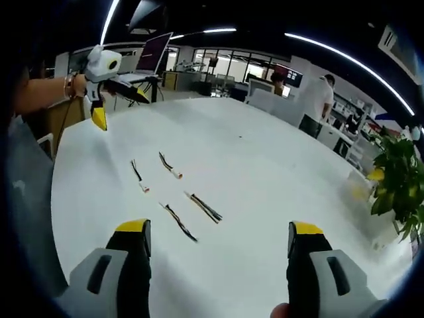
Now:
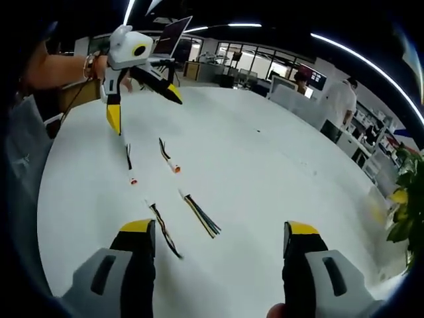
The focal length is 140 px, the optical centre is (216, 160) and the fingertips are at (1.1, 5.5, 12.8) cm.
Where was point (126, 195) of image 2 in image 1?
[141, 200]
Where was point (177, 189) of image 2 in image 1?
[183, 191]
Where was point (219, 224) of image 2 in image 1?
[220, 213]
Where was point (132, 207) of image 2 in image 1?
[149, 209]
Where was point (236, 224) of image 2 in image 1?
[236, 214]
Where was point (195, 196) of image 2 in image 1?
[198, 194]
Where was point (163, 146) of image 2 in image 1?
[164, 158]
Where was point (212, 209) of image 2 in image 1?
[216, 202]
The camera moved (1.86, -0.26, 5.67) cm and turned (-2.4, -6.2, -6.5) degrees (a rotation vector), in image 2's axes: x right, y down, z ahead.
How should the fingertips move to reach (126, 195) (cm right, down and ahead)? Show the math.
In image 1: (141, 200)
Lens distortion: too large to triangulate
Estimated depth: about 16.4 cm
Right of the camera: about -12.9 cm
Down from the camera: about 4.8 cm
From the fingertips = (right, down, depth) - fingertips = (-12.9, 4.8, 16.4) - (1.1, 5.5, 12.8) = (-14.0, -0.7, 3.6) cm
Would closing now pinch that exact spot? no
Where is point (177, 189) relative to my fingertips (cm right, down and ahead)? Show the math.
In image 1: (183, 191)
Lens distortion: small
Corrected for the turn = (183, 191) rotated by (2.4, 6.2, 6.5) degrees = (196, 181)
Parallax in x = 196 - 177 = 19 px
Pixels from centre = 196 - 216 = -20 px
Depth = (focal length * move right - pixels from centre * move ahead) / parallax = (140 * 1.86 - (-20) * 5.67) / 19 = (260.4 - (-113.4)) / 19 = 373.8 / 19 = 19.7 cm
Right of the camera: about -5.7 cm
Down from the camera: about 4.1 cm
From the fingertips = (right, down, depth) - fingertips = (-5.7, 4.1, 19.7) - (1.1, 5.5, 12.8) = (-6.8, -1.4, 6.9) cm
Would closing now pinch that exact spot? no
